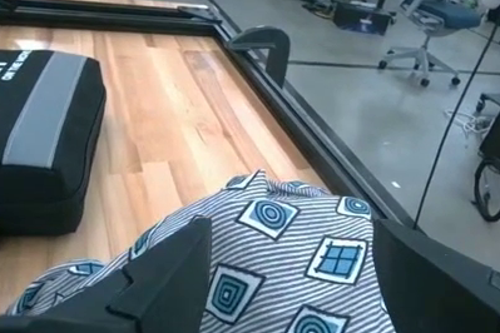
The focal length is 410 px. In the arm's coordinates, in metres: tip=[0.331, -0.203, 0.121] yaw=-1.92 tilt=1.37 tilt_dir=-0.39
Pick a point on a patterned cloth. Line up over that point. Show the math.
Patterned cloth: at (296, 326)
Going straight down, the gripper lands at: (280, 286)
Error right in the image ≈ 0.005 m
Error up in the image ≈ -0.009 m
Image right, in the arm's axes = (cos(yaw), sin(yaw)) = (cos(-1.92), sin(-1.92)) = (-0.342, -0.940)
Image up, in the arm's axes = (-sin(yaw), cos(yaw)) = (0.940, -0.342)
Move = error right × image right + error up × image up = 0.005 × (-0.342, -0.940) + (-0.009) × (0.940, -0.342) = (-0.010, -0.002) m
New position = tip + move = (0.331, -0.203) + (-0.010, -0.002) = (0.321, -0.205) m
Distance to move = √((-0.010)² + (-0.002)²) = 0.010 m
Lined up before the move (within 0.02 m)? 0.010 < 0.02, so yes
